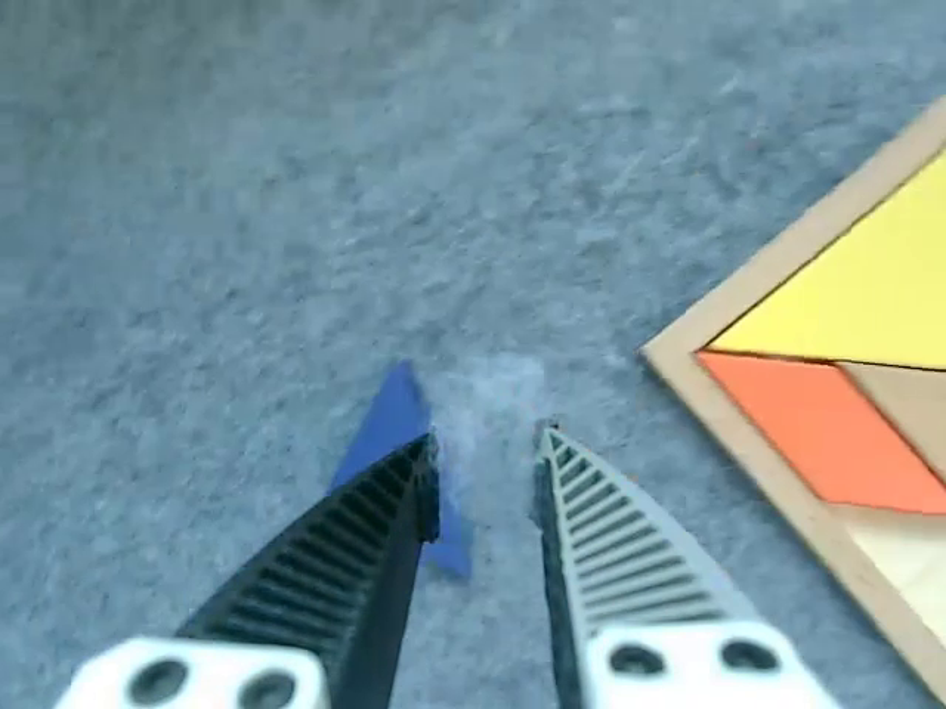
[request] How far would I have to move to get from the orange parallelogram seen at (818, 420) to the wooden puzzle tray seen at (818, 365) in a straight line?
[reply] Roughly 1.4 cm
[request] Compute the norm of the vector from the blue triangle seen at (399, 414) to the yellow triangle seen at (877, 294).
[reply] Roughly 12.9 cm
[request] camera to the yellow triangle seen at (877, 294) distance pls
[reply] Roughly 17.2 cm
